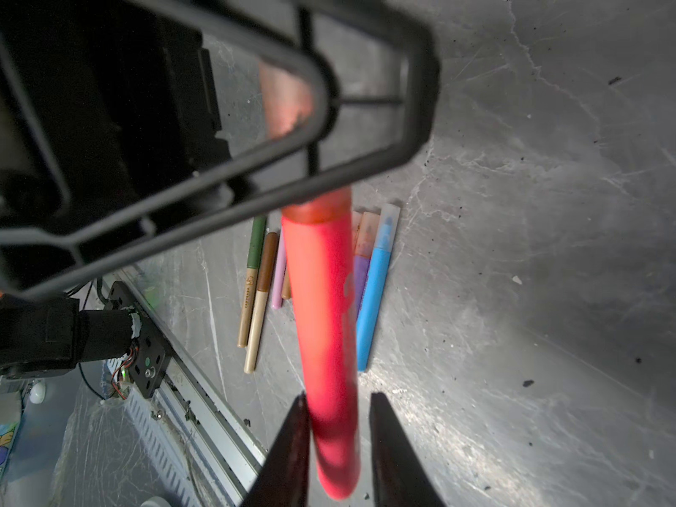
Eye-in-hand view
**Horizontally speaking, is the blue pen right of the tool tip? (yes/no)**
Yes.

**How far must the jaws travel forward to reach the level of the blue pen in meters? Leave out the unit.**
0.139

